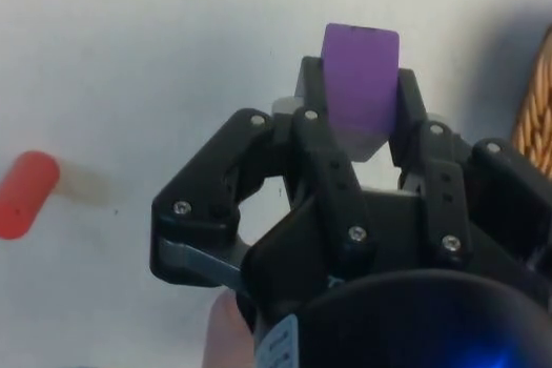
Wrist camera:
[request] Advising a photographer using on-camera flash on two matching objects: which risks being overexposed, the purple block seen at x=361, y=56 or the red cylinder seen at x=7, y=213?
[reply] the purple block
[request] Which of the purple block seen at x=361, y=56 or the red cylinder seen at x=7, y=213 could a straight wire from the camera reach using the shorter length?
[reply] the purple block
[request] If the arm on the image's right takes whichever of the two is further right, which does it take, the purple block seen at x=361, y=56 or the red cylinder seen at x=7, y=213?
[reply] the purple block
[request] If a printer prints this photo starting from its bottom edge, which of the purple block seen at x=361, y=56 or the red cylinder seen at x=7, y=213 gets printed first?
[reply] the red cylinder
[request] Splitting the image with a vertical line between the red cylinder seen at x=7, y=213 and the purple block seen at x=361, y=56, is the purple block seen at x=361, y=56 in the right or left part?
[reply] right
